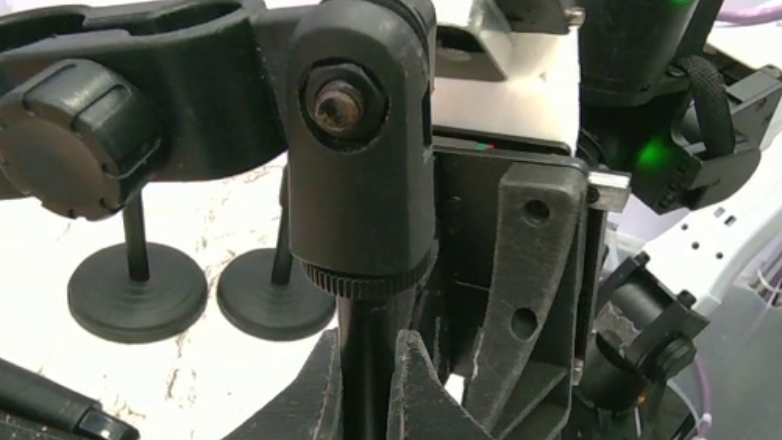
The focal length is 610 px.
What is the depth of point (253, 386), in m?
0.493
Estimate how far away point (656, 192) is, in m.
0.286
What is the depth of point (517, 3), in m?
0.147
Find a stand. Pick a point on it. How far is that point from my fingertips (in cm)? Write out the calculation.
Where the fingertips would meet: pixel (375, 345), depth ≈ 14.9 cm
Stand: pixel (139, 290), depth ≈ 51.2 cm
Ahead = object depth - fingertip depth = 51.2 - 14.9 = 36.3 cm
Right of the fingertips ≈ -21.4 cm
Down from the fingertips ≈ 0.0 cm
Straight-line distance = √(ahead² + right² + down²) = √(36.3² + (-21.4)² + 0.0²) = 42.1 cm
